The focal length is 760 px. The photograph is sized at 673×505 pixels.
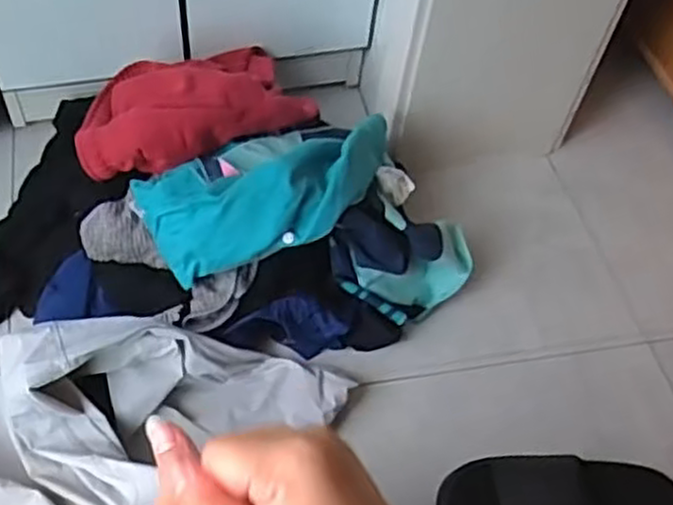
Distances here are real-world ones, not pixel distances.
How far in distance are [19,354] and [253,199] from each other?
0.998 ft

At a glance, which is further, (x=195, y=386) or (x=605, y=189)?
(x=605, y=189)

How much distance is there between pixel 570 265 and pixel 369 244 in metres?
0.34

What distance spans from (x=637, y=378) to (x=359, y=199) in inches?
16.78

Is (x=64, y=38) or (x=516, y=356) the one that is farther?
(x=64, y=38)

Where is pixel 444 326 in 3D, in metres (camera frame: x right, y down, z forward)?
(0.136, 0.095, 1.003)

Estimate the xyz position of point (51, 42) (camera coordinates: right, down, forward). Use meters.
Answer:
(-0.436, -0.321, 1.112)

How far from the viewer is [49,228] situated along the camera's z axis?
0.98m

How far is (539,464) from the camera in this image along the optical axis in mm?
824

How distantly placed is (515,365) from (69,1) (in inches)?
31.97

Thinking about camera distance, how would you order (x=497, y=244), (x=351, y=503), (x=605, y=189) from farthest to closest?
(x=605, y=189), (x=497, y=244), (x=351, y=503)

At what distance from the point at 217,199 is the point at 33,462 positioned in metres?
0.35

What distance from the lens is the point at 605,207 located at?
1147 mm

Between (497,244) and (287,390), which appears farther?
(497,244)

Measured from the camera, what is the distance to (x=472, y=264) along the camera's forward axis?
3.241ft

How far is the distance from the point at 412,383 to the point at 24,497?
468 mm

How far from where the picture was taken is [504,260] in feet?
3.40

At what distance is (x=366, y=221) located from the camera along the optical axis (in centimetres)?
89.6

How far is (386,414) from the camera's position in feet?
3.08

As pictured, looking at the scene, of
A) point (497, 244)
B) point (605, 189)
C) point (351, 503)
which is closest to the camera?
point (351, 503)

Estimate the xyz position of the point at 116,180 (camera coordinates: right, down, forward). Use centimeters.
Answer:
(-27.5, -8.9, 91.6)

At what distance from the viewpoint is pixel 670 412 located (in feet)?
3.23

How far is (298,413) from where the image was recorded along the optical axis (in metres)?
0.87
